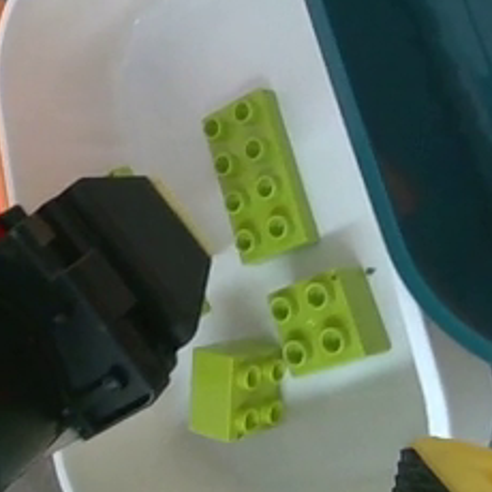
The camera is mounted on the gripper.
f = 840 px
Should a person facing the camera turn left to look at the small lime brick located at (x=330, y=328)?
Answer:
yes
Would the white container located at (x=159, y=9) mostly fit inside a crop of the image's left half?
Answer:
yes
